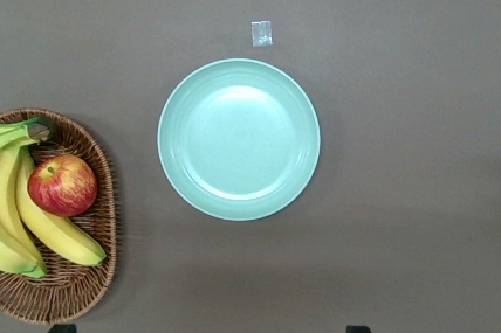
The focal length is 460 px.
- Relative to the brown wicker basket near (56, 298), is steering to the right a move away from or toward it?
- Away from.
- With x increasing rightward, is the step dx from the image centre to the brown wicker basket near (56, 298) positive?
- No.
